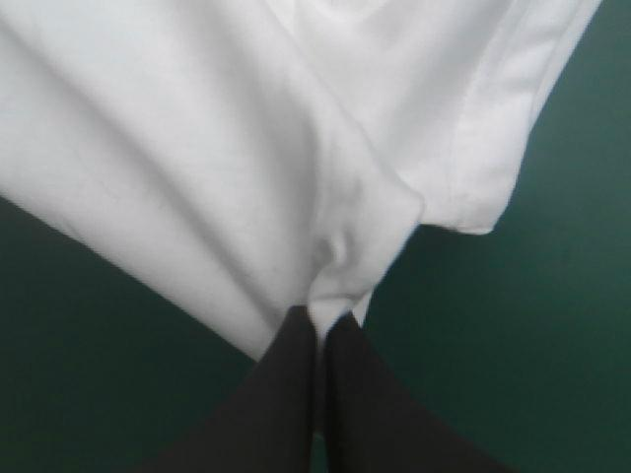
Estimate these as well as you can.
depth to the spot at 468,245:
15.6 centimetres
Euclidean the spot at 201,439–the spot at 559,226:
12.6 centimetres
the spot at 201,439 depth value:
6.6 centimetres
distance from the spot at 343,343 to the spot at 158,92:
8.5 centimetres
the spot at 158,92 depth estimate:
13.4 centimetres
